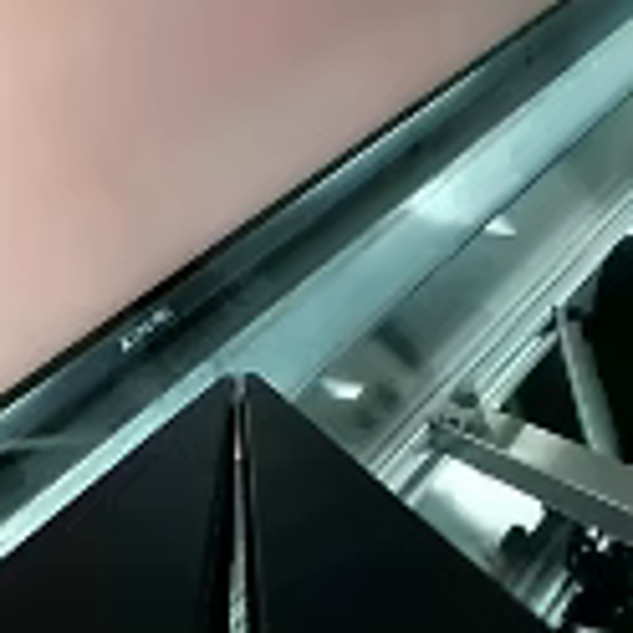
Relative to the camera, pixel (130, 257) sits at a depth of 46.4 cm.
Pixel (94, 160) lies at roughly 44.6 cm from the camera.
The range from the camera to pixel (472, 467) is 54.4 cm.
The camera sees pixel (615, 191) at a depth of 73.3 cm.
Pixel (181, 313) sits 48.6 cm from the camera.
